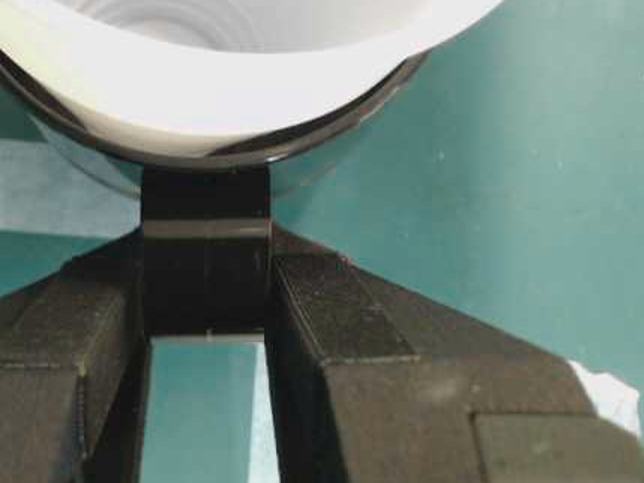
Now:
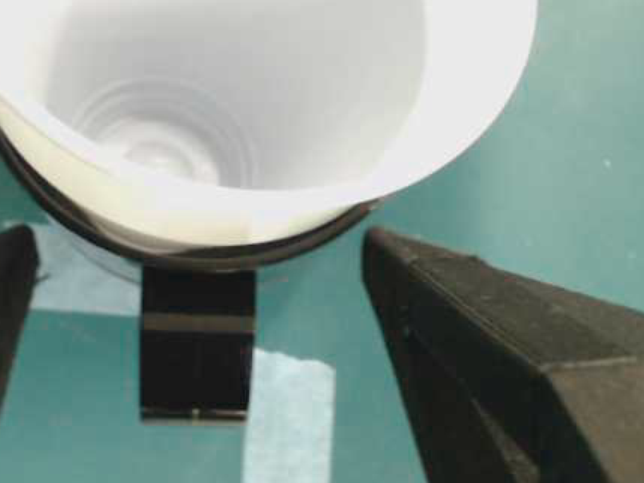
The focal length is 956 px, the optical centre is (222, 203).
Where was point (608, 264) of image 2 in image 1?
out of view
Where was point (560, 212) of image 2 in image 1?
[596, 129]
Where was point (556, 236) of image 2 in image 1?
[591, 154]
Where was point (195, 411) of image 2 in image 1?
[209, 330]
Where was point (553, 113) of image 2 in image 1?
[589, 22]
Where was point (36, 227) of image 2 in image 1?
[29, 145]
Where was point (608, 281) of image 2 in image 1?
out of view
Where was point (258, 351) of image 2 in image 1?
hidden
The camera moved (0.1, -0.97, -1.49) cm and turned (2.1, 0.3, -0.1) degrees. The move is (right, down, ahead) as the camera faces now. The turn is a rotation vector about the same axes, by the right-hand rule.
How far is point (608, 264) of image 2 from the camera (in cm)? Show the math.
Match in image 1: out of view, so can't triangulate
Estimated depth ≈ 20.6 cm
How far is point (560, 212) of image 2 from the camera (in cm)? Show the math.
Match in image 1: (596, 129)
Lens distortion: small
Corrected for the turn = (596, 129) rotated by (-2.1, -0.3, 0.1) degrees = (590, 165)
Parallax in y = 165 - 212 = -47 px
Pixels from centre = 165 - 203 = -38 px
Depth = (focal length * move down - pixels from centre * move ahead) / parallax = (956 * (-0.97) - (-38) * (-1.49)) / (-47) = (-927.32 - 56.62) / (-47) = -983.94 / (-47) = 20.9 cm
